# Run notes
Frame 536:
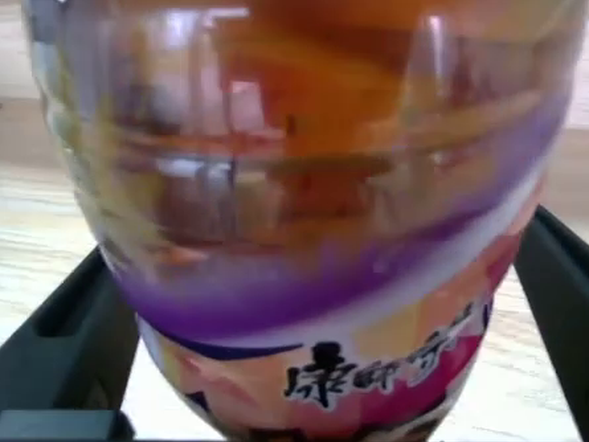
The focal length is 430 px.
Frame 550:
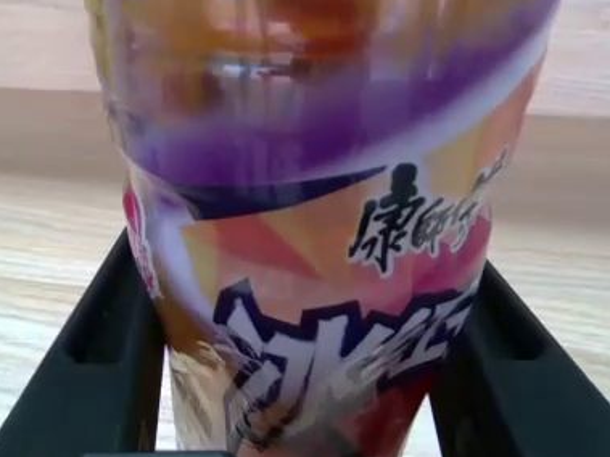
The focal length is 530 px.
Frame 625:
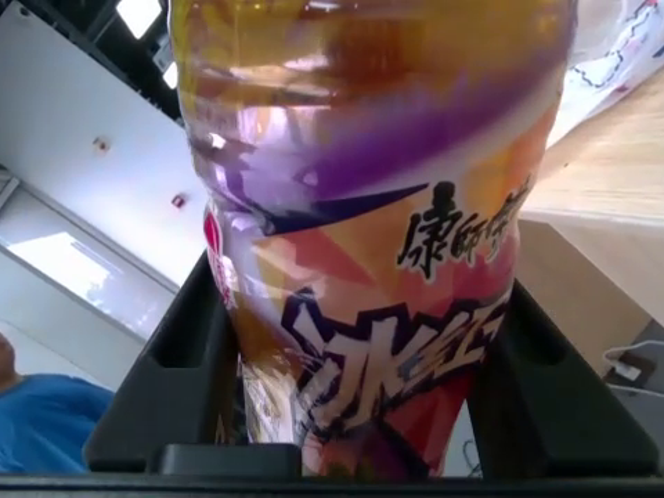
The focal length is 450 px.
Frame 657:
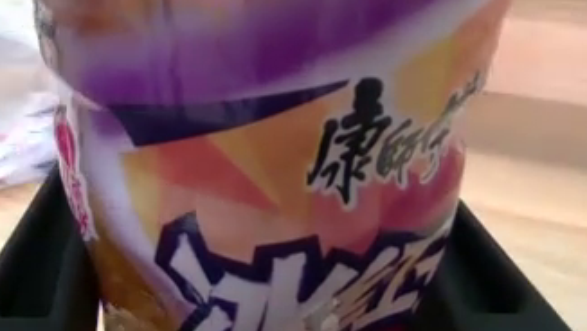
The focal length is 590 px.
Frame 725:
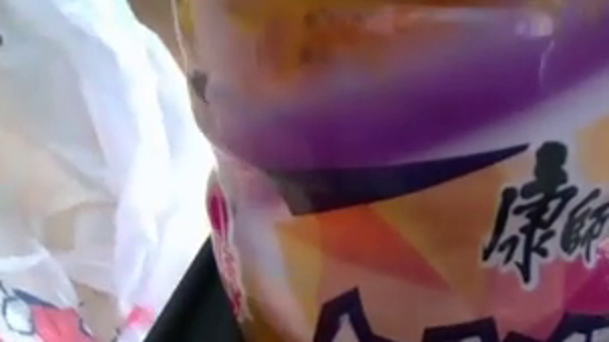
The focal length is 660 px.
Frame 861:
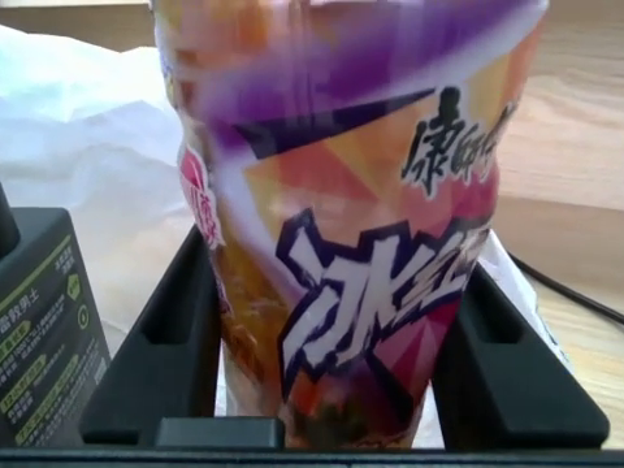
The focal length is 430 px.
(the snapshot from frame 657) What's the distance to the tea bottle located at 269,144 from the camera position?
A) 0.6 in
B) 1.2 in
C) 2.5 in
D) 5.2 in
C
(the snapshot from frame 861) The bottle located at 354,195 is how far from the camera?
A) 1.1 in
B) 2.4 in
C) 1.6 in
B
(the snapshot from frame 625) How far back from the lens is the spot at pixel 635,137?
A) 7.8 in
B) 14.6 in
B
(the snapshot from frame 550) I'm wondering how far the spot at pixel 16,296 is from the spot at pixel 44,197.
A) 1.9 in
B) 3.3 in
B
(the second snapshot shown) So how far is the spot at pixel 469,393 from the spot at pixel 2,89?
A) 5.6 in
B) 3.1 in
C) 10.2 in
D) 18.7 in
D
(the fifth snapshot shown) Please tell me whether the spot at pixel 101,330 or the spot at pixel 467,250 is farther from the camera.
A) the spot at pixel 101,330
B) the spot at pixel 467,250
A
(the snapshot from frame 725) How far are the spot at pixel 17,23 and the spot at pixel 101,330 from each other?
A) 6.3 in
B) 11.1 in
A
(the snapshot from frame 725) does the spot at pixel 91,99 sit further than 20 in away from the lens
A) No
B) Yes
A
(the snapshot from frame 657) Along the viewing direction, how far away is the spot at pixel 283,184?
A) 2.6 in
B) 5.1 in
A
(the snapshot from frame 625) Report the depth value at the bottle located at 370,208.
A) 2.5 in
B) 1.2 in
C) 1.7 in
A
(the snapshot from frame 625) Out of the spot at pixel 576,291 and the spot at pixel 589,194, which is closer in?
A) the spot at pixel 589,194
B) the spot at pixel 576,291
A
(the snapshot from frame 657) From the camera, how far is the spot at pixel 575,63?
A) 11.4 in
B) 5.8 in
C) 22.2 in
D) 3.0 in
C
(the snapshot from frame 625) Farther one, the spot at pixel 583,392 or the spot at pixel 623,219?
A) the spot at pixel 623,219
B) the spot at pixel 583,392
A
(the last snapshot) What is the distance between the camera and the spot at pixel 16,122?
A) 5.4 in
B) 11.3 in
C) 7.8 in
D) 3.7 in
A
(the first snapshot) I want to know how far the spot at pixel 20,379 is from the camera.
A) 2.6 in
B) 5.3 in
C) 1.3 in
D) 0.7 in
A
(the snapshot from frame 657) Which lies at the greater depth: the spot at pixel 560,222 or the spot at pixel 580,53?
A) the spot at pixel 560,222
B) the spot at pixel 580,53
B
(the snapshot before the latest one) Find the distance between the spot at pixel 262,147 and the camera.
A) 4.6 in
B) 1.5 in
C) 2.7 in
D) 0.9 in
C
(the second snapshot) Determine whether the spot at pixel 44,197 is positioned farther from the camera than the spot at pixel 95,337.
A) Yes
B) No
A
